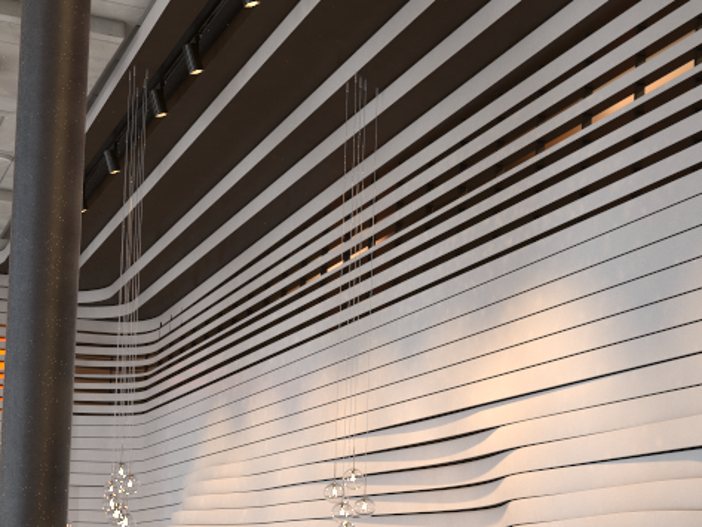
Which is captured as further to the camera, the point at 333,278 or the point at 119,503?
the point at 333,278

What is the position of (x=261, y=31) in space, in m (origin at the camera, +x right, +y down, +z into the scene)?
(-0.72, -1.82, 11.05)

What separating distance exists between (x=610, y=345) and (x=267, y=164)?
224 inches

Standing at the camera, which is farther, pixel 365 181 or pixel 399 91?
pixel 365 181

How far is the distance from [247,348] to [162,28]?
470 cm

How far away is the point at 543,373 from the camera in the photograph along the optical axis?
346 inches

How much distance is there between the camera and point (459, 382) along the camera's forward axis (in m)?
9.91

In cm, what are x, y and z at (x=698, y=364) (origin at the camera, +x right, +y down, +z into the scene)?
(193, 56, 729)

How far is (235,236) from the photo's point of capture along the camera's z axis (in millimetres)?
15050

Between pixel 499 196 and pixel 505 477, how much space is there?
2.03 meters

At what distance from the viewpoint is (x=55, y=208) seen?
7255mm

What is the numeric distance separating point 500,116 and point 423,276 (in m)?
1.44

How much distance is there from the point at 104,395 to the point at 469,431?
10681 mm

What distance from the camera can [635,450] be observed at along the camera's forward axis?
299 inches

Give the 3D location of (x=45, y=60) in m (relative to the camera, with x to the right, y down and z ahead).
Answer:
(-1.66, -1.08, 7.43)

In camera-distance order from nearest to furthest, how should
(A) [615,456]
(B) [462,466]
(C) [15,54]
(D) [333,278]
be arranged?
(A) [615,456] → (B) [462,466] → (C) [15,54] → (D) [333,278]

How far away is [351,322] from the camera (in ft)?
40.3

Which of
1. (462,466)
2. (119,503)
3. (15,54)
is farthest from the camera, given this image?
(15,54)

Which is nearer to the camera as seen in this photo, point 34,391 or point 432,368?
point 34,391

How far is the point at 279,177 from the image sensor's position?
13502 millimetres

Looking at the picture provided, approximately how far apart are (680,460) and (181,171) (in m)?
7.94

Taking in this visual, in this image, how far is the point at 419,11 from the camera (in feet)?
32.0

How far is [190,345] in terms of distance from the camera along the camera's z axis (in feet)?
58.1
